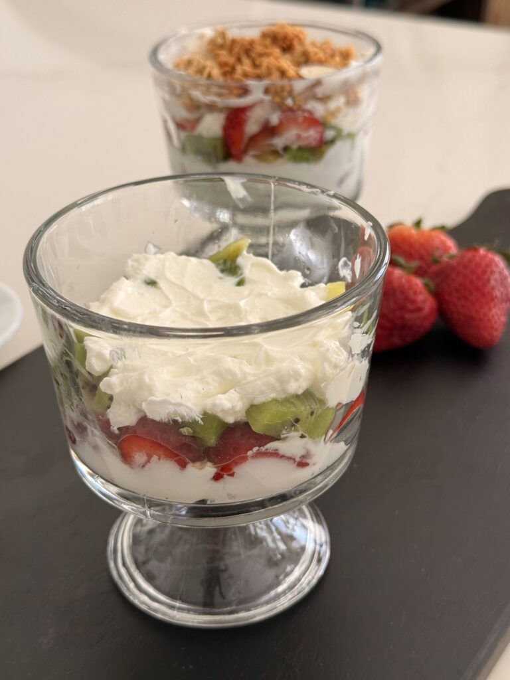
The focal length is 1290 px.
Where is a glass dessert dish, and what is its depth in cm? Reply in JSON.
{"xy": [210, 388], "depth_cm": 31.9}
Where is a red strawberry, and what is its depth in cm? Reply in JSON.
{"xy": [241, 450], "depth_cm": 32.0}
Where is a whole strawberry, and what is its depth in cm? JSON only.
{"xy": [403, 310], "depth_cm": 47.2}
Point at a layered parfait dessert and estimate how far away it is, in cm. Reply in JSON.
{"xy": [214, 380], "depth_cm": 31.9}
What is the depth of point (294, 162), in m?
0.510
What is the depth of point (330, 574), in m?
0.376
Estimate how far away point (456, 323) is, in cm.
48.4
